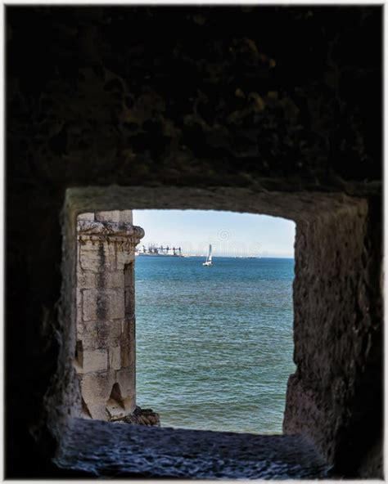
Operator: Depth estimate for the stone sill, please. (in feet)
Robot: 7.5 ft
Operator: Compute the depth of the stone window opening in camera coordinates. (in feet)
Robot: 7.9 ft
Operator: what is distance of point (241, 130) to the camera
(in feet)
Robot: 7.0 ft
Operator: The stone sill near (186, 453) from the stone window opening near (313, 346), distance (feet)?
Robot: 1.7 ft
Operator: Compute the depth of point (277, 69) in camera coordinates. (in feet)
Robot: 7.0 ft
